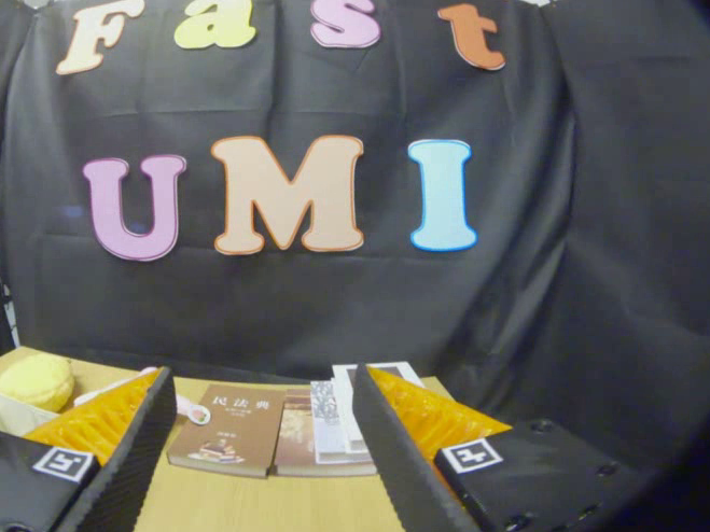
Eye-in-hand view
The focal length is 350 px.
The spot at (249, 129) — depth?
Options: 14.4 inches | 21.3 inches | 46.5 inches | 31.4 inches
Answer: 31.4 inches
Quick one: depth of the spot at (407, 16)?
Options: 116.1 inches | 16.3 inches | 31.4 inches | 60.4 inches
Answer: 31.4 inches
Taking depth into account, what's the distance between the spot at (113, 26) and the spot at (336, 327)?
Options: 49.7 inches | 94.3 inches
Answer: 49.7 inches
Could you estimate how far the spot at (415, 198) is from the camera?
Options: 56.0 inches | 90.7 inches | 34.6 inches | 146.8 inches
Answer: 34.6 inches
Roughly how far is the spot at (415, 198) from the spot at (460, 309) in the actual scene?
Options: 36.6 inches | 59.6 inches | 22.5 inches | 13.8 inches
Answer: 13.8 inches
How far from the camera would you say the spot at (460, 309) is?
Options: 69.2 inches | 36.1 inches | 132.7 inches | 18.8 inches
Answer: 36.1 inches
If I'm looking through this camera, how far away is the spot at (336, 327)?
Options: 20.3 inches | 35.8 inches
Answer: 35.8 inches
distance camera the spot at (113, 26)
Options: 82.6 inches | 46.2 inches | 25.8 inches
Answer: 25.8 inches
